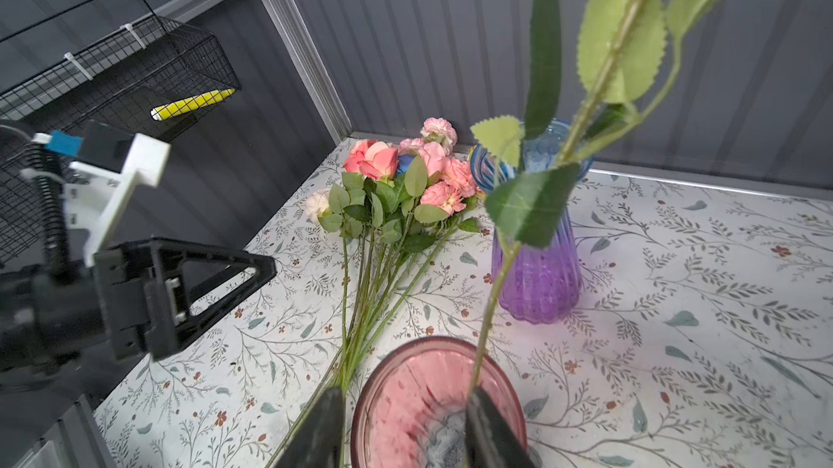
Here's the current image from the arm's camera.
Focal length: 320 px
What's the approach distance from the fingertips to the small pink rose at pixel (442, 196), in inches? around 15.3 in
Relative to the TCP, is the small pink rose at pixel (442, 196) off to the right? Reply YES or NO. YES
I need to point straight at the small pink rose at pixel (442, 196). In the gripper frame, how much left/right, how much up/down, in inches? 2.4 in to the right and 4.0 in down
